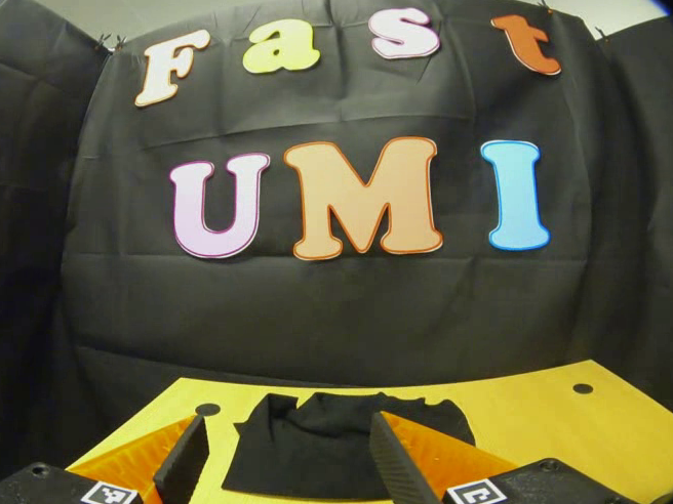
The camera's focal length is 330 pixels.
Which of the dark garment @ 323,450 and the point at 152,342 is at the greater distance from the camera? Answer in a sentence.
The point at 152,342 is more distant.
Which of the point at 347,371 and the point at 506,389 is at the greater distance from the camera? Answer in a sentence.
The point at 347,371 is more distant.
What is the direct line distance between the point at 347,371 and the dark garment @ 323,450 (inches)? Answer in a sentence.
My estimate is 12.7 inches.
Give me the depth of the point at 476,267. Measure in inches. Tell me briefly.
27.0 inches or so.
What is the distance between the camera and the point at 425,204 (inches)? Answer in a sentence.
That's 27.2 inches.
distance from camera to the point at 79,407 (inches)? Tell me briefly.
27.4 inches, roughly.
